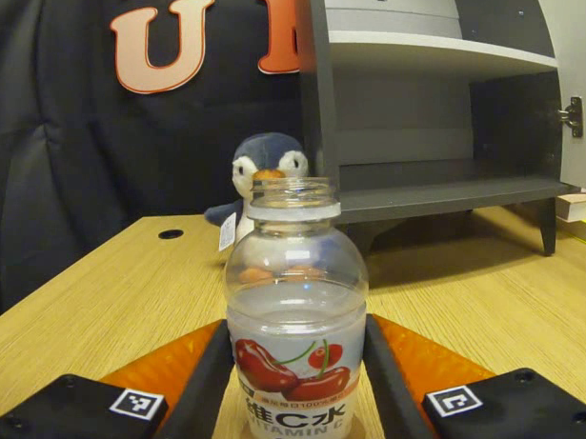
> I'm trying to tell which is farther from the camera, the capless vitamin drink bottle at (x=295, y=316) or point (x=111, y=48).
point (x=111, y=48)
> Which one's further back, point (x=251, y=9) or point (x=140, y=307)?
point (x=251, y=9)
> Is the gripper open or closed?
It's closed around a bottle.
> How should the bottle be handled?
Keep it upright and don't squeeze hard.
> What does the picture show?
A gripper is around a clear, partly filled drink bottle on a wooden surface, with a plush penguin and a grey shelf unit behind it.
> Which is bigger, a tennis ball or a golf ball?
A tennis ball.
